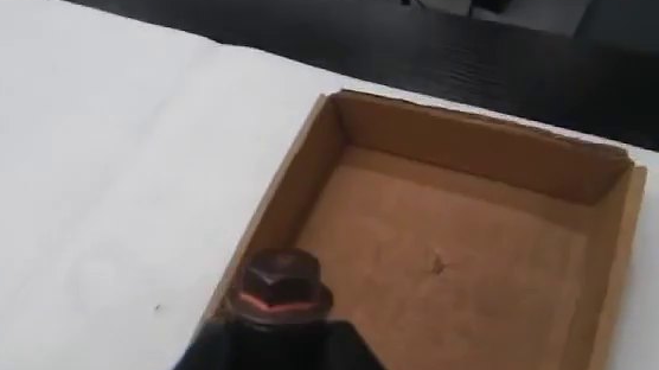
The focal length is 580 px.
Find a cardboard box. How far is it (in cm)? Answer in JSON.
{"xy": [471, 237], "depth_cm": 29.6}
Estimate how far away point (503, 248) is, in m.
0.290
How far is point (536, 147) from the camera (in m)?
0.280
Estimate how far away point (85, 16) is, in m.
0.454
